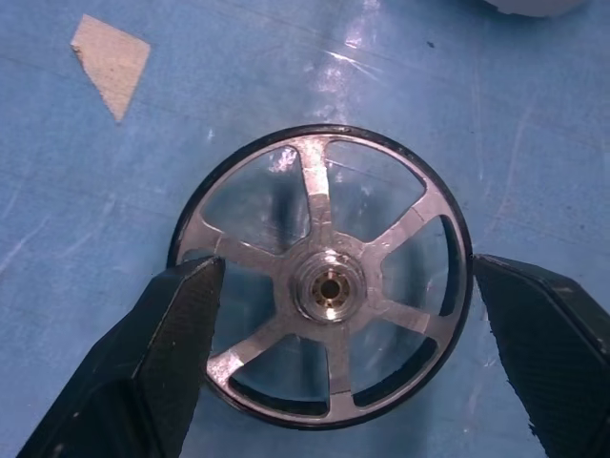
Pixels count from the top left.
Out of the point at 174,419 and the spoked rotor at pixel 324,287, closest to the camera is the point at 174,419.
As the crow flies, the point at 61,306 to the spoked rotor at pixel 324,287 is nine centimetres.
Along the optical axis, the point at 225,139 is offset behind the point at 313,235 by four centimetres.
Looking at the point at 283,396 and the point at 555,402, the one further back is the point at 283,396.
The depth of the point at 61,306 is twelve centimetres.
